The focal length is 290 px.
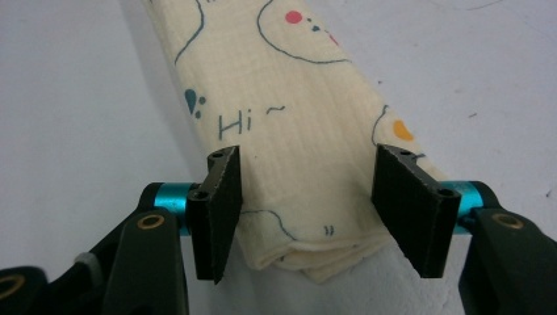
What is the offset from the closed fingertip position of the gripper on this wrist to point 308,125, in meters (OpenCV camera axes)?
(0.003, -0.019, -0.004)

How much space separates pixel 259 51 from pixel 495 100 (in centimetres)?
11.5

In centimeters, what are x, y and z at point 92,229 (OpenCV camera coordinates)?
(-6.9, 2.7, 10.6)

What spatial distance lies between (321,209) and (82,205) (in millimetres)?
92

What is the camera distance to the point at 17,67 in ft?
0.481

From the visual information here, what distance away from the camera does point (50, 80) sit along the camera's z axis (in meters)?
0.142

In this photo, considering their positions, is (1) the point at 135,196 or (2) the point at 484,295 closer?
(2) the point at 484,295

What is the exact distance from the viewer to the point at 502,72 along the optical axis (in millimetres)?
144

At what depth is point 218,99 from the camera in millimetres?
120

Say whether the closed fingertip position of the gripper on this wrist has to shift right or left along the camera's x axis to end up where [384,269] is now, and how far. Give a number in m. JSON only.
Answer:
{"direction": "right", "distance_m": 0.028}

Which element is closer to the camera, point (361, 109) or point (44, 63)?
point (361, 109)

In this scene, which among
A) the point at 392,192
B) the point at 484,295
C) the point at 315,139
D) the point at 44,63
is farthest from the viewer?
the point at 44,63

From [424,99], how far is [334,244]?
0.297 ft

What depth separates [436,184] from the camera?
0.069 metres

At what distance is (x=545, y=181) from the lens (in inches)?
4.52

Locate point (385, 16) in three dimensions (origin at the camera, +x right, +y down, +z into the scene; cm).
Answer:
(6.2, -8.2, 16.4)

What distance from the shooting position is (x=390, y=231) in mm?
83

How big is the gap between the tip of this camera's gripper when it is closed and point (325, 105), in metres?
0.029

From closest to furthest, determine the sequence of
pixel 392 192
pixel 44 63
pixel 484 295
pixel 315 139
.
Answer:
pixel 484 295 < pixel 392 192 < pixel 315 139 < pixel 44 63

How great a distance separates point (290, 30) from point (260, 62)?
0.025 meters

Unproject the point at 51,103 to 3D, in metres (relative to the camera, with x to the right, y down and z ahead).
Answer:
(-0.108, -0.026, 0.135)

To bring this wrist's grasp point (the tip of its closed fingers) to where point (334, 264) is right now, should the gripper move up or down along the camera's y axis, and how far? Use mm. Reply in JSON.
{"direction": "down", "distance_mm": 26}

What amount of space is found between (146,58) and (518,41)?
20.0cm

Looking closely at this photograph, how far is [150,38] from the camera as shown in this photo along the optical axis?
0.156 meters

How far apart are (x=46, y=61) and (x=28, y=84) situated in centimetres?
1.6

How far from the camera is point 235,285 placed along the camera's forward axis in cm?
9.7

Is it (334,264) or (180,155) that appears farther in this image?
(180,155)
